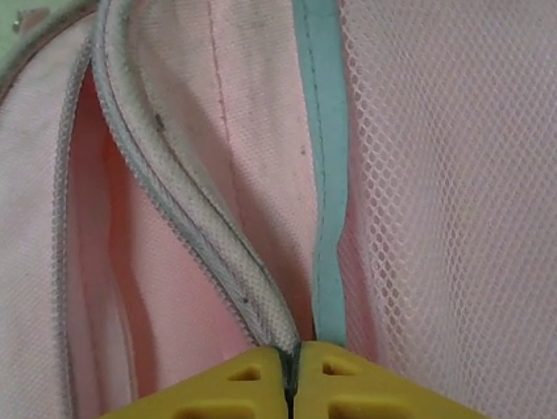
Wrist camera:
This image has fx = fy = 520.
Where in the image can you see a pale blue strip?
x=314, y=107
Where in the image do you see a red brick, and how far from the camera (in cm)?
There isn't a red brick in this view.
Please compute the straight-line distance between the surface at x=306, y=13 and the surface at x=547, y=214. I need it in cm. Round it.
7 cm
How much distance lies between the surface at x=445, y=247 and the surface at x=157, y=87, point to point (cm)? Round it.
7 cm
